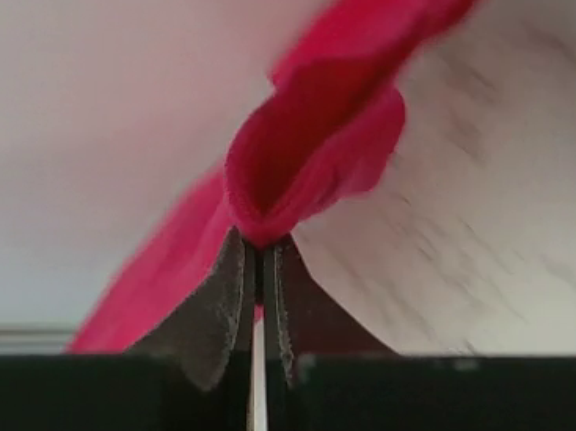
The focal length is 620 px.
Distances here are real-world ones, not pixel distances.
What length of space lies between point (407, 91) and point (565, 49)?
0.543ft

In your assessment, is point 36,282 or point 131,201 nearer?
point 131,201

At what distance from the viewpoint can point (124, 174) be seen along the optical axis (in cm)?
64.1

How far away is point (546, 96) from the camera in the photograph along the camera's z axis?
0.48 meters

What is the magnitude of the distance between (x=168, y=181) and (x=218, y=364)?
61.1 cm

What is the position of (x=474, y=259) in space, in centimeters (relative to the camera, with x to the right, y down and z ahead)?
(15.6, 3.6, 52.2)

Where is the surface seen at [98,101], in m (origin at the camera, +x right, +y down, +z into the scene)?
(-0.168, -0.101, 0.530)

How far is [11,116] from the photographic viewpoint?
1.725ft

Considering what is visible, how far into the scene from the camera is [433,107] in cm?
57.7

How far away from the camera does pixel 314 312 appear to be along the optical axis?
0.310 ft

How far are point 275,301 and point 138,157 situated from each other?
0.55 m

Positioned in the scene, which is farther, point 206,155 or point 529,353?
point 206,155

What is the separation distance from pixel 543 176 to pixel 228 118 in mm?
285

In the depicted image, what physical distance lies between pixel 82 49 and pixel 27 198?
0.24 meters

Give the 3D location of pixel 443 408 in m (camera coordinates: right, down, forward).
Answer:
(0.008, 0.010, 0.034)

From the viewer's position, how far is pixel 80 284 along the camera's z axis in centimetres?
86.6

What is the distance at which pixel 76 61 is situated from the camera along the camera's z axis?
1.582ft

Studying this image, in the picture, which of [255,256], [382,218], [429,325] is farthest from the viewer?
[382,218]

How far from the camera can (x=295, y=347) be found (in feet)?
0.27

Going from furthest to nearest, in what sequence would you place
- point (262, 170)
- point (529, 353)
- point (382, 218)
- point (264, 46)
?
point (382, 218) > point (264, 46) > point (529, 353) > point (262, 170)

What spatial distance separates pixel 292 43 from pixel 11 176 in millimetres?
315

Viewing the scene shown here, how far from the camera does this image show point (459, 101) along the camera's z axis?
553 mm

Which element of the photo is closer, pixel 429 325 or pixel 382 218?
pixel 429 325
